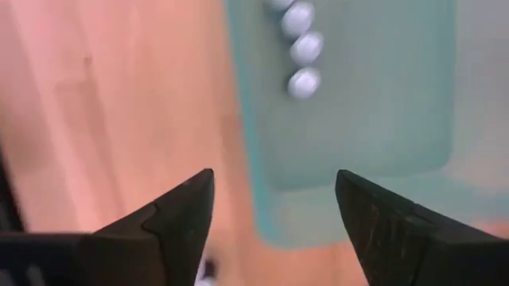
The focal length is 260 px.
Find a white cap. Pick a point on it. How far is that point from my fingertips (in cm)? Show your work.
Where the fingertips would meet: pixel (278, 187), depth ≈ 10.9 cm
White cap: pixel (305, 82), depth ≈ 17.0 cm
Forward = object depth - fingertip depth = 17.0 - 10.9 = 6.1 cm
Right of the fingertips ≈ 2.3 cm
Down from the fingertips ≈ -5.9 cm
Distance = √(forward² + right² + down²) = √(6.1² + 2.3² + (-5.9)²) = 8.8 cm
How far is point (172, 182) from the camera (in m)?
0.22
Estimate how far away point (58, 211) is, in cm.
22.7
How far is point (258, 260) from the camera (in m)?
0.24
